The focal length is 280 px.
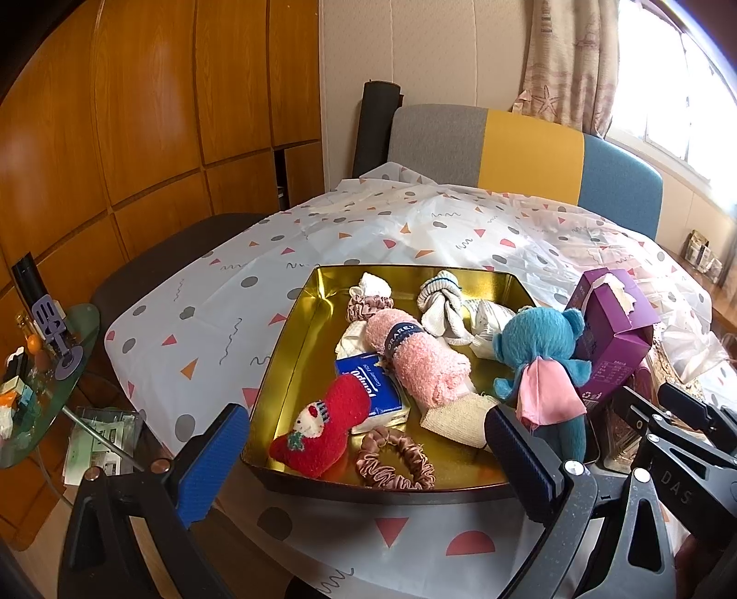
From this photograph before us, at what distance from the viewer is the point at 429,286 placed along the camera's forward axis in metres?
0.330

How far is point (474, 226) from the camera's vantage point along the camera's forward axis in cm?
55.3

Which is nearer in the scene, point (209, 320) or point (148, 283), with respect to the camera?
point (209, 320)

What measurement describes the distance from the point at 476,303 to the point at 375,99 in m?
1.131

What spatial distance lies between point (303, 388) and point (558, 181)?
1.017 metres

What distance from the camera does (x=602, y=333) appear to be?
183 mm

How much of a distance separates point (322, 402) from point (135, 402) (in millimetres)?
287

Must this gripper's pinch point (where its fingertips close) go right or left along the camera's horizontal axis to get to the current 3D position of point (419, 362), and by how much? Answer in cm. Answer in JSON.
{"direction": "right", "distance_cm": 4.0}

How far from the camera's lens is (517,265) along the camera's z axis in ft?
1.556

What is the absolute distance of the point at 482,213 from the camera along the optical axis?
1.947 feet

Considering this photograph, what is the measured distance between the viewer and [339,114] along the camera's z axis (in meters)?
1.190

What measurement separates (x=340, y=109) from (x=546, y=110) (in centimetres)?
100.6

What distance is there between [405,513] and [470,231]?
1.731ft

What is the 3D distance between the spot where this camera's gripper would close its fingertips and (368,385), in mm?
116

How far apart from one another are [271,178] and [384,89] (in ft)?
2.158

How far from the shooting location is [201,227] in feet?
2.384

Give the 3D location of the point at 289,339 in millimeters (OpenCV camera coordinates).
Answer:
(-79, 19, 283)

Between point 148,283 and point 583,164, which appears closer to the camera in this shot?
point 148,283

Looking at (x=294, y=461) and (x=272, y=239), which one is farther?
(x=272, y=239)

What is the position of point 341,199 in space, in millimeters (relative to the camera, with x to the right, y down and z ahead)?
(-76, -381, 826)

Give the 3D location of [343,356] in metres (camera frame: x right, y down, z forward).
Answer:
(-0.024, 0.037, 0.297)

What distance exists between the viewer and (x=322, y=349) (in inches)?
12.70

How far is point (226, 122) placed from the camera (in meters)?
0.780

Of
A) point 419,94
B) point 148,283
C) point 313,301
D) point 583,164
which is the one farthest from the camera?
point 419,94

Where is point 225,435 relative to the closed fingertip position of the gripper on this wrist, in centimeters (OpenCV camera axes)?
(-4.9, 0.5, -4.6)

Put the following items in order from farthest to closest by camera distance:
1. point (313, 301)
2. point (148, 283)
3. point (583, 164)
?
point (583, 164), point (148, 283), point (313, 301)

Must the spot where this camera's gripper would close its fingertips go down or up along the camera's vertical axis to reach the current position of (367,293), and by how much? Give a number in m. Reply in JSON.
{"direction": "up", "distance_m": 0.067}
